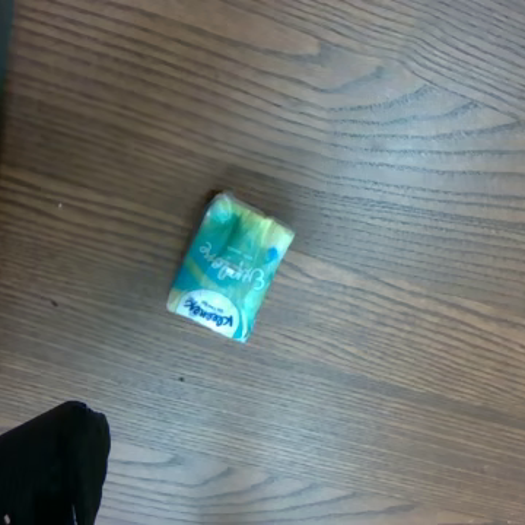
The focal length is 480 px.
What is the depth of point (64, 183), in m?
0.273
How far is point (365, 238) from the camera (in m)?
0.303
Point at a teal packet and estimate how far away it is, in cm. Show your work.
Pixel: (241, 241)
Edge pixels: (204, 325), (256, 210)
Span in pixels = sqrt((256 - 204)^2 + (325 - 210)^2) = 126 px
Actual span ≈ 7.3 cm
Distance from the camera = focal length * actual span / span in pixels = 480 * 7.3 / 126 = 27.8 cm
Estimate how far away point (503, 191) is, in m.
0.306
